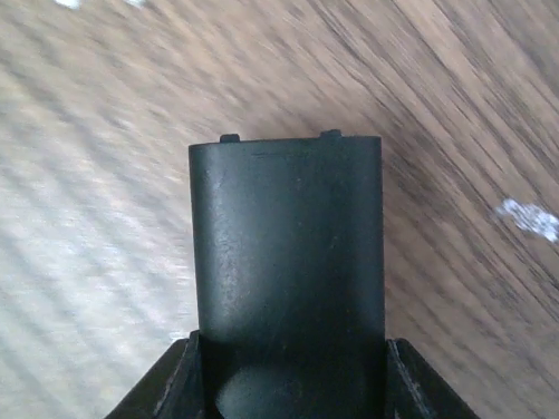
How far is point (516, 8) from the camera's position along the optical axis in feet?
0.326

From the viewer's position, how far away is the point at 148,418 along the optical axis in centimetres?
6.2

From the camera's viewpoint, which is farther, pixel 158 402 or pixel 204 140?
pixel 204 140

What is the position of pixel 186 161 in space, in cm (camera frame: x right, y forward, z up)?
(-2.4, 11.3, 1.2)

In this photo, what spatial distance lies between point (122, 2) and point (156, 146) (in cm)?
3.7

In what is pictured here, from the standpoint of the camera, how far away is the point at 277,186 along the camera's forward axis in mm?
84

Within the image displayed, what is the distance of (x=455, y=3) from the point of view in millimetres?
101

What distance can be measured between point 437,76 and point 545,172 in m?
0.035

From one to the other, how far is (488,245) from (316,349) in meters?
0.052

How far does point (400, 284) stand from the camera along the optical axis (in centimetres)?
10.8

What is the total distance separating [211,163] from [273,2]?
0.048m

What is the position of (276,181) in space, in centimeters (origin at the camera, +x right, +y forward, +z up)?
(-0.1, 8.4, 0.5)

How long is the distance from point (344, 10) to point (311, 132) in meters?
0.030

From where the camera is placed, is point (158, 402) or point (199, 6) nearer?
point (158, 402)

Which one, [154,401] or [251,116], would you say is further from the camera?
[251,116]

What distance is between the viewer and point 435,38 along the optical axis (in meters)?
0.102

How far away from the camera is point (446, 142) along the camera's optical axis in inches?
4.09

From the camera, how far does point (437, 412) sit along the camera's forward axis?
0.067 meters

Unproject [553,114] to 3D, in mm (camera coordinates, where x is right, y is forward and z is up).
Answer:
(66, 100, 23)

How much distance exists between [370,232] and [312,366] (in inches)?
1.13

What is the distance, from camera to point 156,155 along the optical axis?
114mm
